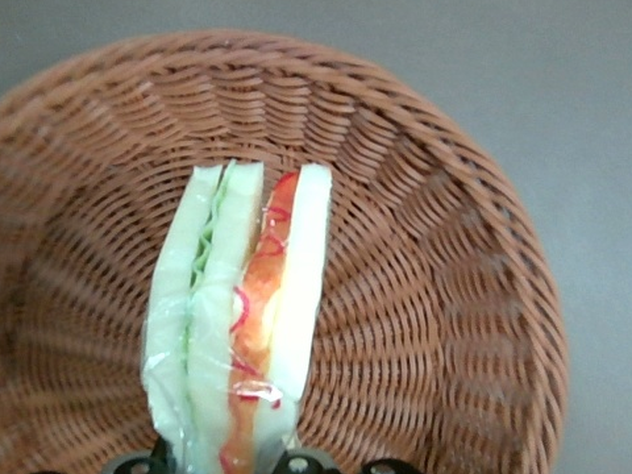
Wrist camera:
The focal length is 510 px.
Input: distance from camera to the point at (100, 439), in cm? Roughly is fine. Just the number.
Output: 25
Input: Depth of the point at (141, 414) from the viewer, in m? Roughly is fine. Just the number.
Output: 0.25
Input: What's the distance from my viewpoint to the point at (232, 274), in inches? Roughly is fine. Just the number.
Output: 5
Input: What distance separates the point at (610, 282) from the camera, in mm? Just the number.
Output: 276
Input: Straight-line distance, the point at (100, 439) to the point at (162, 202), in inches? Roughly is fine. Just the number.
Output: 5
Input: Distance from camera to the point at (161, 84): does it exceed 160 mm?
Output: yes
